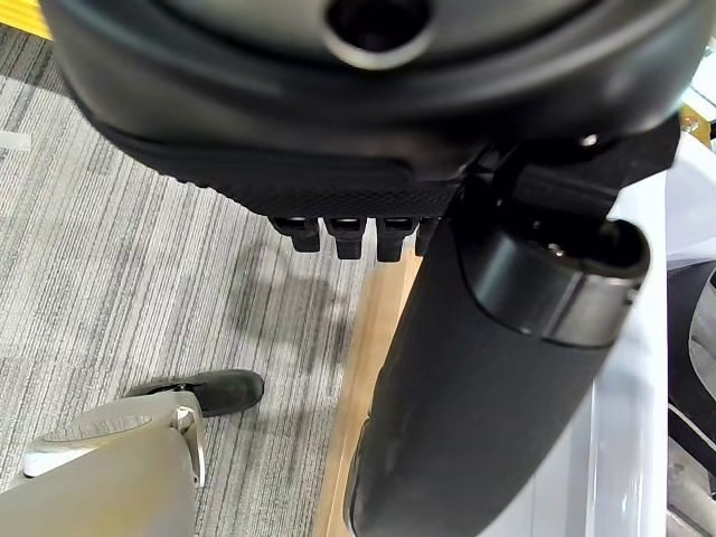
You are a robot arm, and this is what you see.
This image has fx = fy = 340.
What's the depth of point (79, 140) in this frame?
Approx. 53.4 centimeters
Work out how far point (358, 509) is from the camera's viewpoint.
Approx. 11.2 centimeters
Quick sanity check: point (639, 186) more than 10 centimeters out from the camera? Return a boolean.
True
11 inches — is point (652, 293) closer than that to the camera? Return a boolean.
True
